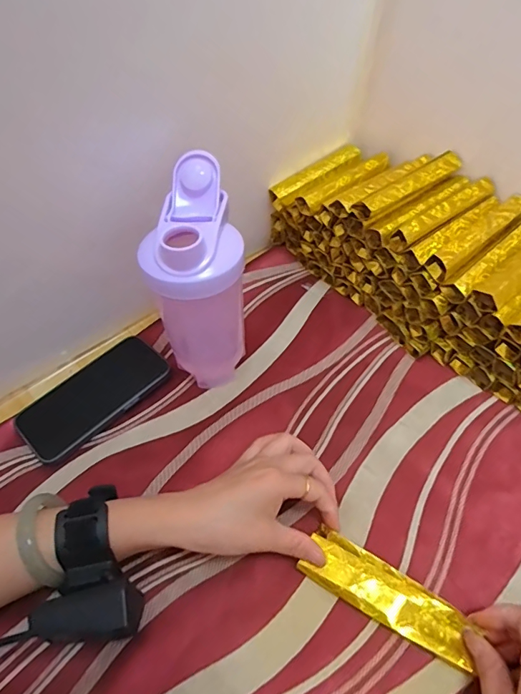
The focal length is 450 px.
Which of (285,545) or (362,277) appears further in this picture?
(362,277)

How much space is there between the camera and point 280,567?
1.123 ft

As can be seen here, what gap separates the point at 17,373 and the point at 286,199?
34.8cm

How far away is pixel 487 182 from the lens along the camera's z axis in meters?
0.46

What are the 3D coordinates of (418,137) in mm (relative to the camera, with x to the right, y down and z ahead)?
(183, -244, 518)

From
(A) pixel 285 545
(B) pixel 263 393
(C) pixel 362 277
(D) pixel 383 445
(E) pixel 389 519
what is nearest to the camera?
(A) pixel 285 545

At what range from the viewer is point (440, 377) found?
0.45 meters

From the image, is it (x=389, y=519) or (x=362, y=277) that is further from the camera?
(x=362, y=277)

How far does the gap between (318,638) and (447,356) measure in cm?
28.1

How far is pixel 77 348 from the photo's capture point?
0.48 meters

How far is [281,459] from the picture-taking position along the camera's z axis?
356 mm

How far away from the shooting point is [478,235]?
0.42 meters

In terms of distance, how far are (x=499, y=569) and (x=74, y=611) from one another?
1.009 ft

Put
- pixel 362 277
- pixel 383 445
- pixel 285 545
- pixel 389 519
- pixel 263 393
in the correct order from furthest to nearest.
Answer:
pixel 362 277 → pixel 263 393 → pixel 383 445 → pixel 389 519 → pixel 285 545

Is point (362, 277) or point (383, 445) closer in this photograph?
point (383, 445)

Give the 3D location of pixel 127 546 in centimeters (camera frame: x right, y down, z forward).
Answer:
(-9.4, 14.0, 31.4)

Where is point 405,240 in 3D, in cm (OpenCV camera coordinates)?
(13.7, -10.0, 42.1)

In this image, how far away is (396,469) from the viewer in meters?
0.39

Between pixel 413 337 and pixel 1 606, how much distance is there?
422mm

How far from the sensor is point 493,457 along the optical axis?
0.40 meters

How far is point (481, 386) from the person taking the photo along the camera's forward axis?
1.453 feet

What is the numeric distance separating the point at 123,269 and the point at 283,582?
33.0 cm

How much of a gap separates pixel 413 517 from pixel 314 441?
10.3 centimetres
